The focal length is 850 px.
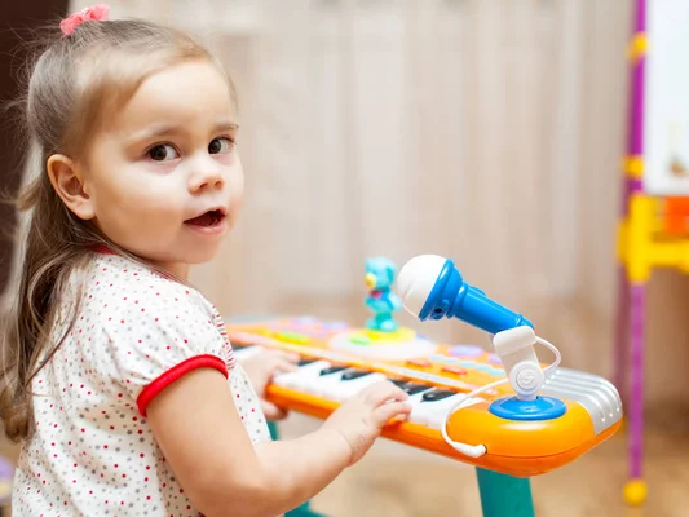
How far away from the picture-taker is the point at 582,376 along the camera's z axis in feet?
2.65

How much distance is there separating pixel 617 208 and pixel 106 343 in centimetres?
139

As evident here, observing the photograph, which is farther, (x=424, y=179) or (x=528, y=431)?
(x=424, y=179)

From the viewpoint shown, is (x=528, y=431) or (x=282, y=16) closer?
(x=528, y=431)

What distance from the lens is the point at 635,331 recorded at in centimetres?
147

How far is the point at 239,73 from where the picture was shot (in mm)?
1771

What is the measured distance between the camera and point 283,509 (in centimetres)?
68

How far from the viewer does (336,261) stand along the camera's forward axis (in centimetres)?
187

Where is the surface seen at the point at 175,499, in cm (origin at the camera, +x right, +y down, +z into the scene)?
(-14, 19, 68)

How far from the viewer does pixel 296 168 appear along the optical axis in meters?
1.80

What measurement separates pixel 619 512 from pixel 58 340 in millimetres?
1100

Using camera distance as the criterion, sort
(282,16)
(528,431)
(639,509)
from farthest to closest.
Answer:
1. (282,16)
2. (639,509)
3. (528,431)

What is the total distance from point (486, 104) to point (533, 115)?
0.10 metres

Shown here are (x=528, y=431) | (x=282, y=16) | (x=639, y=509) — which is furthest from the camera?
(x=282, y=16)

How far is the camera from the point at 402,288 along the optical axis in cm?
67

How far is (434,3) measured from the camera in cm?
172

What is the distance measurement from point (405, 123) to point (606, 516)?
0.86m

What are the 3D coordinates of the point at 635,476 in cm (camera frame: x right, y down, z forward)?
(50, 37, 147)

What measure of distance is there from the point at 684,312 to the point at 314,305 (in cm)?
79

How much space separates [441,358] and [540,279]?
0.94 m

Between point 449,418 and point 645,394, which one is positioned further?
point 645,394

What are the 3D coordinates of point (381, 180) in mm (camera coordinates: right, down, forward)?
(81, -169, 1845)

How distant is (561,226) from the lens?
1838 mm
